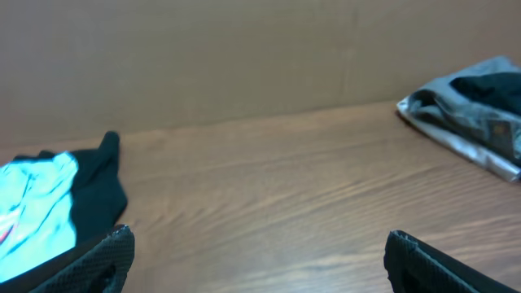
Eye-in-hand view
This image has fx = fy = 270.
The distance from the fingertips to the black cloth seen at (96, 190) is 16 in.
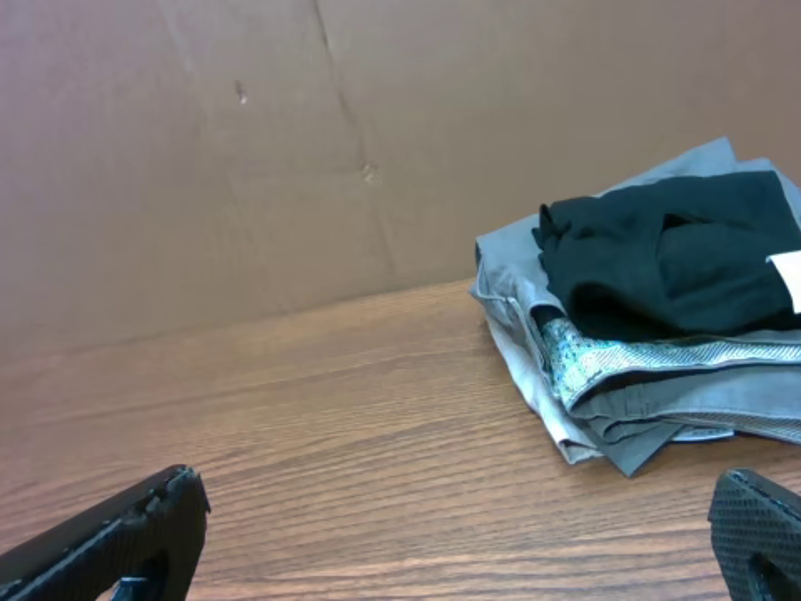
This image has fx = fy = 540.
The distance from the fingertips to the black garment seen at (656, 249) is 11 in.
